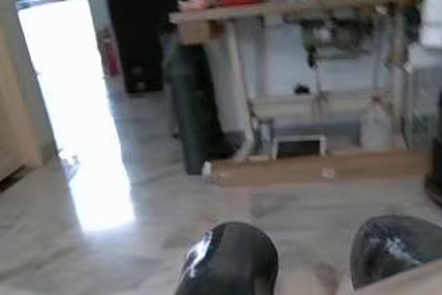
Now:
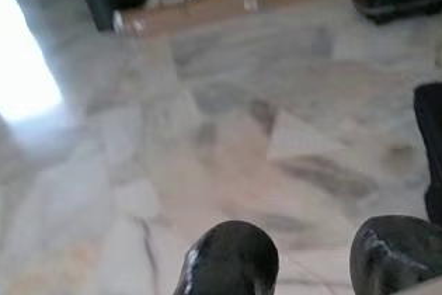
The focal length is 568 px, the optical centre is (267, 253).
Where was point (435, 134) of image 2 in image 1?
out of view
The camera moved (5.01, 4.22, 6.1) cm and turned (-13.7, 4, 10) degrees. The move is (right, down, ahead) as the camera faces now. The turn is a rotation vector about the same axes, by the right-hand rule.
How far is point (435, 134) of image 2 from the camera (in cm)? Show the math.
In image 1: out of view, so can't triangulate
Depth ≈ 98.6 cm
